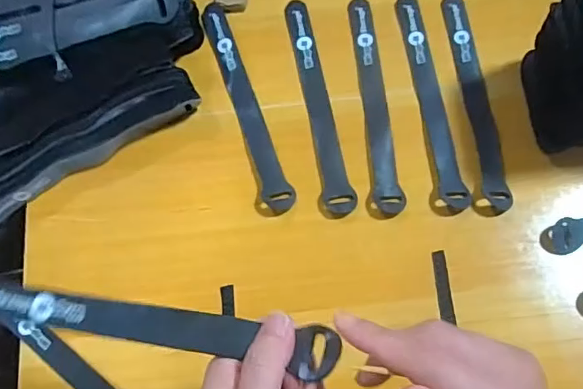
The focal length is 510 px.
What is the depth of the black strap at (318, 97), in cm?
42.3
